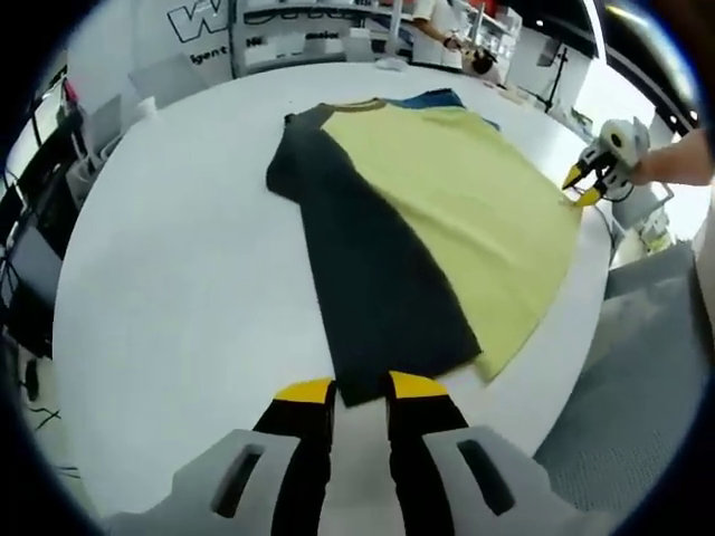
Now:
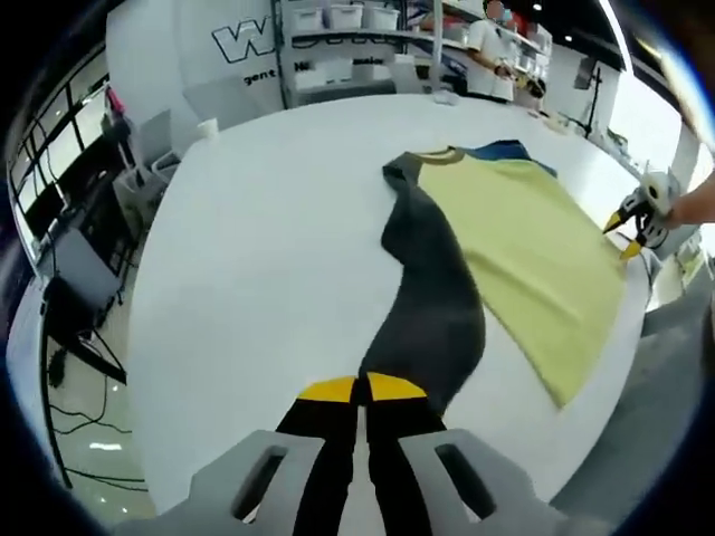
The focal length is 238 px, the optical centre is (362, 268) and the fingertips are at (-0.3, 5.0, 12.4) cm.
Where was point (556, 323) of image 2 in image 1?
[489, 269]
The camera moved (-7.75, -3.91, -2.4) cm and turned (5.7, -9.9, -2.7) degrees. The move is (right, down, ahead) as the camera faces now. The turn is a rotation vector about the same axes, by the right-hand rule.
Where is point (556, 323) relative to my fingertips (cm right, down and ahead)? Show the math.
Match in image 1: (489, 269)
Lens distortion: too large to triangulate
Depth ≈ 18.6 cm
Right of the camera ≈ 20.8 cm
Down from the camera ≈ 5.9 cm
Offset = (right, down, depth) − fingertips = (20.8, 5.9, 18.6) − (-0.3, 5.0, 12.4) = (21.1, 0.9, 6.2) cm
Between the fingers? no
